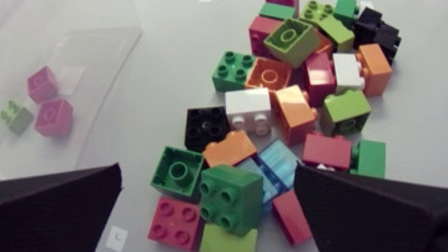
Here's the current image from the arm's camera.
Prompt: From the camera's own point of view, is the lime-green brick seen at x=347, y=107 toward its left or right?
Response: right

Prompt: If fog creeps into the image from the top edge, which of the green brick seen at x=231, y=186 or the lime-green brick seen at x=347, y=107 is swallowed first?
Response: the lime-green brick

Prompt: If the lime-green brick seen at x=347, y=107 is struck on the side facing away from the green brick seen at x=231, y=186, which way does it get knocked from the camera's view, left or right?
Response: left

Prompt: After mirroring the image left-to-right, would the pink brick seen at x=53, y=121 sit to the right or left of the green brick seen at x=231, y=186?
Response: right

